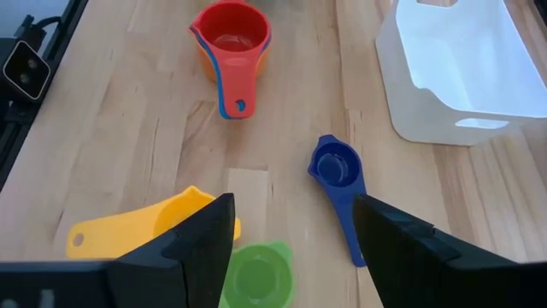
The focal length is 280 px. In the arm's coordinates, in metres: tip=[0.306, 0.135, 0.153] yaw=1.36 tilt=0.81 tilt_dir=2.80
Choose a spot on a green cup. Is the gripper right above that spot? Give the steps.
Green cup: pixel (255, 274)
Where the gripper would land: (262, 247)
Offset right in the picture ≈ -0.005 m
Offset up in the picture ≈ -0.021 m
Picture right, in the arm's axes = (cos(yaw), sin(yaw)) = (cos(1.36), sin(1.36)) = (0.209, 0.978)
Picture up, in the arm's axes = (-sin(yaw), cos(yaw)) = (-0.978, 0.209)
Move = offset right * picture right + offset up * picture up = -0.005 * (0.209, 0.978) + (-0.021) * (-0.978, 0.209) = (0.019, -0.009) m
Target = tip + move = (0.306, 0.135) + (0.019, -0.009) = (0.325, 0.126) m
Distance to move = sqrt(0.019^2 + (-0.009)^2) = 0.021 m
Lined up (within 0.02 m)? 0.021 >= 0.02, so no
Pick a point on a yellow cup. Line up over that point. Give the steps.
Yellow cup: pixel (140, 230)
Where the gripper would land: (262, 247)
Offset right in the picture ≈ -0.102 m
Offset up in the picture ≈ 0.011 m
Picture right, in the arm's axes = (cos(yaw), sin(yaw)) = (cos(1.36), sin(1.36)) = (0.209, 0.978)
Picture up, in the arm's axes = (-sin(yaw), cos(yaw)) = (-0.978, 0.209)
Move = offset right * picture right + offset up * picture up = -0.102 * (0.209, 0.978) + 0.011 * (-0.978, 0.209) = (-0.032, -0.097) m
Target = tip + move = (0.306, 0.135) + (-0.032, -0.097) = (0.274, 0.038) m
Distance to move = sqrt((-0.032)^2 + (-0.097)^2) = 0.102 m
Lined up before the move (within 0.02 m)? 0.102 >= 0.02, so no
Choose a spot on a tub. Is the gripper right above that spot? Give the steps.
Tub: pixel (418, 94)
Where the gripper would land: (262, 247)
Offset right in the picture ≈ 0.162 m
Offset up in the picture ≈ 0.154 m
Picture right, in the arm's axes = (cos(yaw), sin(yaw)) = (cos(1.36), sin(1.36)) = (0.209, 0.978)
Picture up, in the arm's axes = (-sin(yaw), cos(yaw)) = (-0.978, 0.209)
Move = offset right * picture right + offset up * picture up = 0.162 * (0.209, 0.978) + 0.154 * (-0.978, 0.209) = (-0.117, 0.191) m
Target = tip + move = (0.306, 0.135) + (-0.117, 0.191) = (0.189, 0.326) m
Distance to move = sqrt((-0.117)^2 + 0.191^2) = 0.224 m
Lined up (within 0.02 m)? 0.224 >= 0.02, so no
